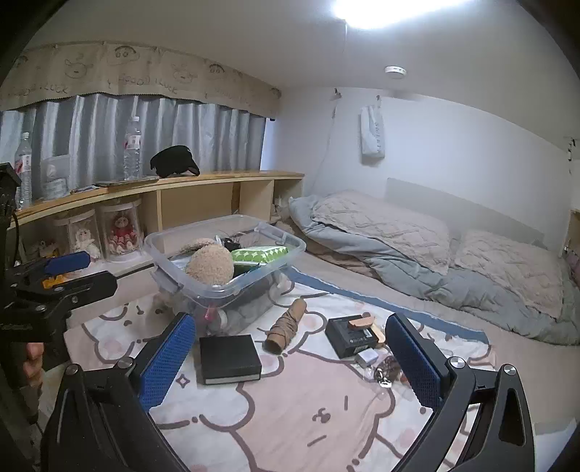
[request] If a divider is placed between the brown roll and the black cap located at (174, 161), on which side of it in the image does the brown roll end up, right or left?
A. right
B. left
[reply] A. right
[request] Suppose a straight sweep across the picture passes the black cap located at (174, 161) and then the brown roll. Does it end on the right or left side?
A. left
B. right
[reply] B. right
